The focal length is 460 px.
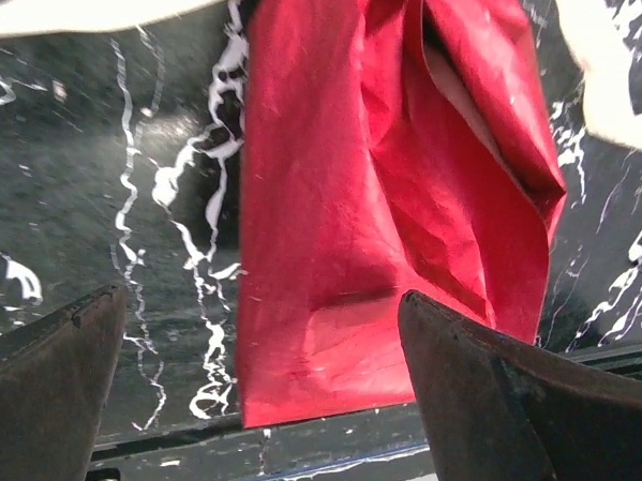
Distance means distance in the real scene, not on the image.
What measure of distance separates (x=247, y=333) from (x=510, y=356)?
9.9cm

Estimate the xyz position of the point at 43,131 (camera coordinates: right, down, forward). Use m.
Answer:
(-0.122, -0.048, 0.190)

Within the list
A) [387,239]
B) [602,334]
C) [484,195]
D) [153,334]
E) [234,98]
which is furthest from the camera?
[602,334]

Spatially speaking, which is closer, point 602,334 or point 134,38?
point 134,38

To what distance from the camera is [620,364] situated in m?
0.49

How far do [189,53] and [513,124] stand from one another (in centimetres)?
13.4

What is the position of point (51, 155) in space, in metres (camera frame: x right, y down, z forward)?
(-0.122, -0.038, 0.196)

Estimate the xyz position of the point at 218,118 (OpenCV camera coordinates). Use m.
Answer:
(-0.049, -0.058, 0.217)

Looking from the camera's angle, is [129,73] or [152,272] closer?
[129,73]

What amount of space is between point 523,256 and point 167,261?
17.2 centimetres

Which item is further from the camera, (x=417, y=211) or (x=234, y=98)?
(x=234, y=98)

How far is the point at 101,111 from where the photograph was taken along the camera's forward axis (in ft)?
0.64

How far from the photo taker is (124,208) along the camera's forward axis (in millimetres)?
222

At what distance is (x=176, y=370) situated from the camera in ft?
0.95

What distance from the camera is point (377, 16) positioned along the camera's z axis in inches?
6.12

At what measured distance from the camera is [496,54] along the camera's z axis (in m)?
0.16

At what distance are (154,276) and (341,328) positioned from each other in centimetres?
13.3

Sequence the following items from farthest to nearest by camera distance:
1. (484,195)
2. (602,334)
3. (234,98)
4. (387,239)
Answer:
(602,334)
(234,98)
(484,195)
(387,239)

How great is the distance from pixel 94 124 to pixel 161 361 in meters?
0.15

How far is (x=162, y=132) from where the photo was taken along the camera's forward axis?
210 mm

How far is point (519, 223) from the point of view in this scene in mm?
177

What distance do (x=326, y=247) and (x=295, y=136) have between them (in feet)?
0.12

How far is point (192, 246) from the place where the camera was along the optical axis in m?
0.25
